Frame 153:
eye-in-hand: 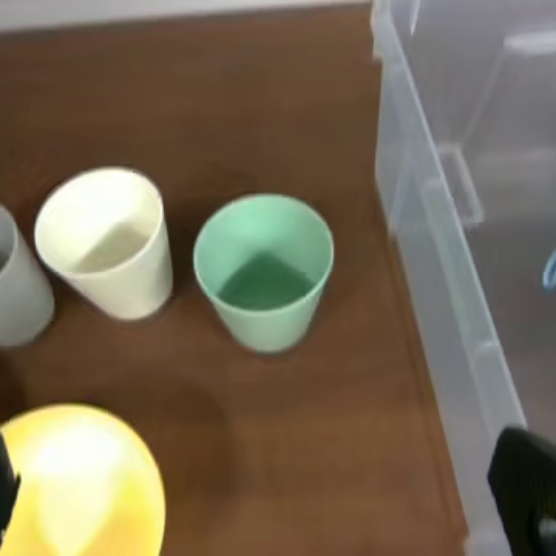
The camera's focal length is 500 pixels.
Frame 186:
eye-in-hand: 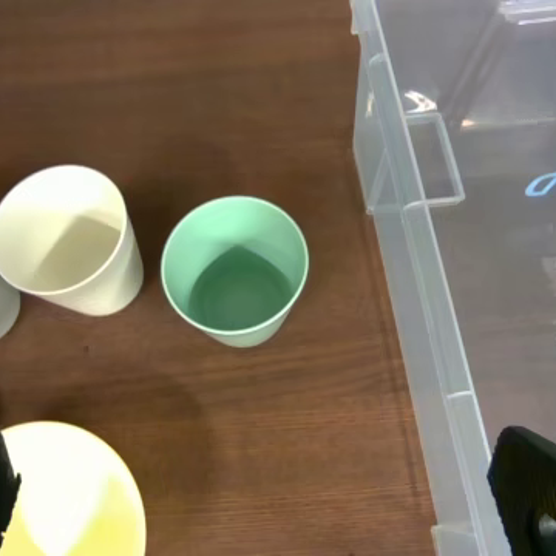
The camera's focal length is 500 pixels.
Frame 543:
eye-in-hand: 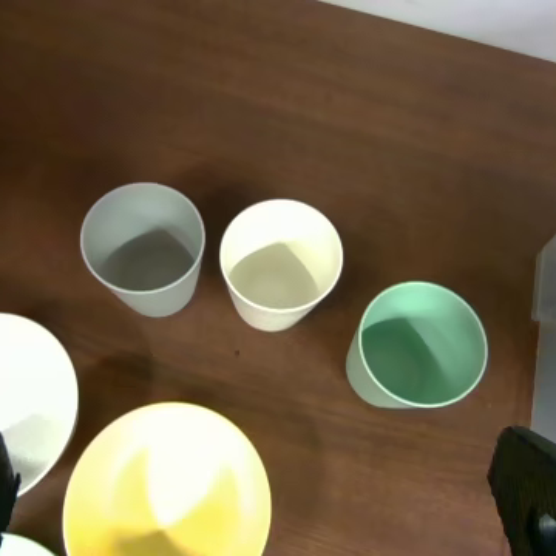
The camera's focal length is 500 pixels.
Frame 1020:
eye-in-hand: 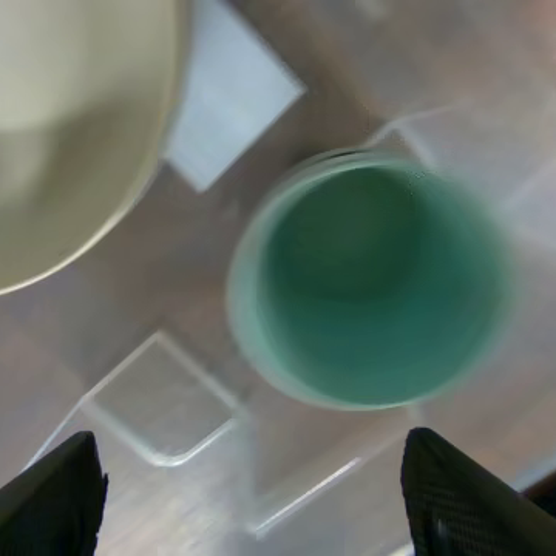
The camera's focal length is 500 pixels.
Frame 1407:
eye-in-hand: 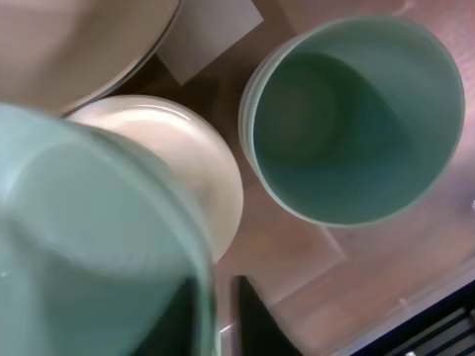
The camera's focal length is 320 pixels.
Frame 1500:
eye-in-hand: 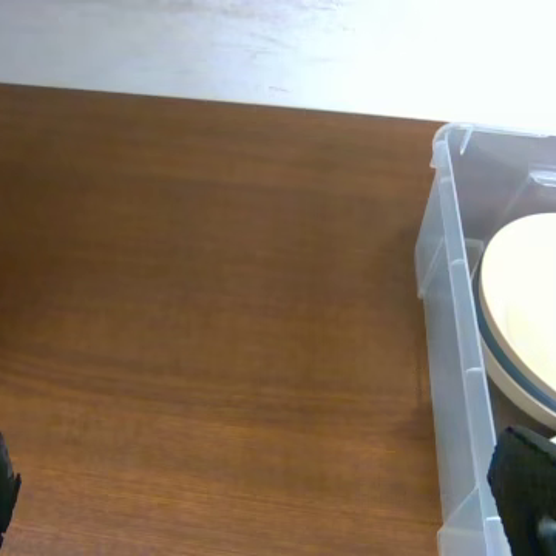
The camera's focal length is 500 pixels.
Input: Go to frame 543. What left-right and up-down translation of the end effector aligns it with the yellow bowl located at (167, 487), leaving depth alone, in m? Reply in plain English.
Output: Move 0.060 m to the left and 0.199 m down to align with the yellow bowl located at (167, 487).
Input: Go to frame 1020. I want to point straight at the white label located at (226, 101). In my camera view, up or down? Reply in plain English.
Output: Looks like up.
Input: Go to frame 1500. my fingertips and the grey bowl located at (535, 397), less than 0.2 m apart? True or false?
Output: false
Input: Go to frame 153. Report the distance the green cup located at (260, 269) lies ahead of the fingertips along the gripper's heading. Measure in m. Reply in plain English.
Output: About 0.245 m, forward only.
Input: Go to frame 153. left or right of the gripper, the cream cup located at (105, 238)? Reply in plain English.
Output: It's left for the cream cup located at (105, 238).
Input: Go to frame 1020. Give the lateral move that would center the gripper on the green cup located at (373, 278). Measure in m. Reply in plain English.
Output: 0.054 m to the right to line up with the green cup located at (373, 278).
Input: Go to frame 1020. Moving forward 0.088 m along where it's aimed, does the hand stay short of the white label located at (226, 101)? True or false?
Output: true
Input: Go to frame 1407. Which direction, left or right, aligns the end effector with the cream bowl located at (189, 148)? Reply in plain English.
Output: It's left for the cream bowl located at (189, 148).
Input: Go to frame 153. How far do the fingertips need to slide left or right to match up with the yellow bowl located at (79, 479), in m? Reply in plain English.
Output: 0.106 m to the left or so.
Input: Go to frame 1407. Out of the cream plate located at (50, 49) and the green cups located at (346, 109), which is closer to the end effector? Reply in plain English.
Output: Closest is the green cups.
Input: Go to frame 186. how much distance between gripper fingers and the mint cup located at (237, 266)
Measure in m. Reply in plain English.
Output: Something like 0.248 m.
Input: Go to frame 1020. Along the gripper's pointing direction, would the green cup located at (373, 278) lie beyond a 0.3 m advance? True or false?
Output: false
